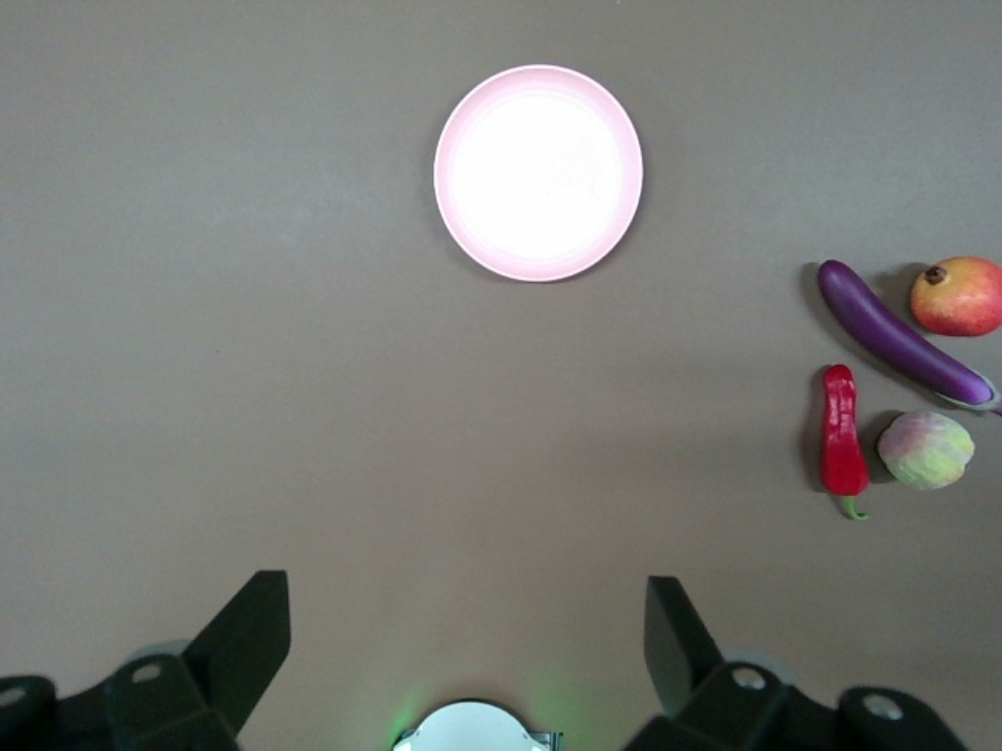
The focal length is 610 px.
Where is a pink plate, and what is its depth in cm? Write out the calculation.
Pixel: (537, 157)
Edges: (537, 66), (537, 280)
Apparent size = 280 − 66 = 214 px
Actual size ≈ 19.8 cm
Depth = focal length × actual size ÷ apparent size = 610 × 19.8 ÷ 214 = 56.4 cm
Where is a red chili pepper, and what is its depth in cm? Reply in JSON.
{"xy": [843, 465], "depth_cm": 61.9}
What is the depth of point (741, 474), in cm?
65.6
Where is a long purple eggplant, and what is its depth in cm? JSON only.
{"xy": [865, 316], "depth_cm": 58.8}
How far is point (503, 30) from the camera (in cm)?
57.8
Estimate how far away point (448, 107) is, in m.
0.592
